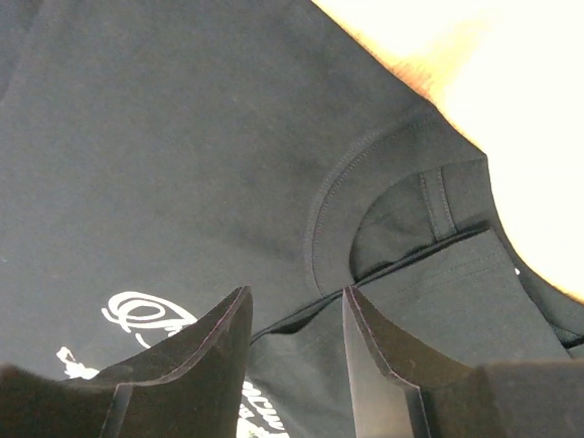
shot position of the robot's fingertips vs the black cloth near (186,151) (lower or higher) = lower
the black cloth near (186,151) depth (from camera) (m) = 0.215
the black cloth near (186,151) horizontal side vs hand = left
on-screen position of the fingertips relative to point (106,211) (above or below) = below
